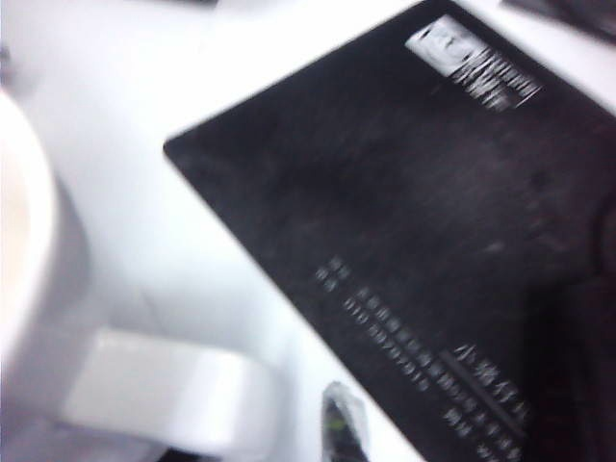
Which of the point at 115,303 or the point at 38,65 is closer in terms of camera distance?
the point at 115,303

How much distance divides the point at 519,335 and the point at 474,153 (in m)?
0.09

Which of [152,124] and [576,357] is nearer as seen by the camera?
[576,357]

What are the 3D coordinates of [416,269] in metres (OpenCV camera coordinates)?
(0.045, 0.018, 0.190)

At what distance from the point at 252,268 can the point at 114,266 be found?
0.06 m

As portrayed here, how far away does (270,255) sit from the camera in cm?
18.7

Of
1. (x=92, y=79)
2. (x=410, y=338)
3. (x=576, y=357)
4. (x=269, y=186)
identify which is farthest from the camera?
(x=92, y=79)

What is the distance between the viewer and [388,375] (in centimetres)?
16.9

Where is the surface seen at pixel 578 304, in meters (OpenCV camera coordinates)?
(0.101, 0.029, 0.168)

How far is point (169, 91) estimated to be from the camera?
0.23 metres

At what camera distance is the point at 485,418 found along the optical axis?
165 millimetres

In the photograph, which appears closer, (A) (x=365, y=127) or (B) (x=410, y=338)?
(B) (x=410, y=338)

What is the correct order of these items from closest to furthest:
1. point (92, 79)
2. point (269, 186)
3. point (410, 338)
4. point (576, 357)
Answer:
point (576, 357), point (410, 338), point (269, 186), point (92, 79)

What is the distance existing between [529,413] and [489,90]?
16.8 centimetres

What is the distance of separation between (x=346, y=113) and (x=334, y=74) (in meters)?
0.03

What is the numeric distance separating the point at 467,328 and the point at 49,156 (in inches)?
7.82

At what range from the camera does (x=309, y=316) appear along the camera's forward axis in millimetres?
176

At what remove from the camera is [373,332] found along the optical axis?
0.577ft

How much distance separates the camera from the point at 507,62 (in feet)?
0.85

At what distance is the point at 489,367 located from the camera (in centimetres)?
17.4

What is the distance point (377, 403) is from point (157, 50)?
0.21 meters

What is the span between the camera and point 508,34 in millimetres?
271

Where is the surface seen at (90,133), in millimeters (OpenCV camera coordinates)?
(-105, -46, 208)
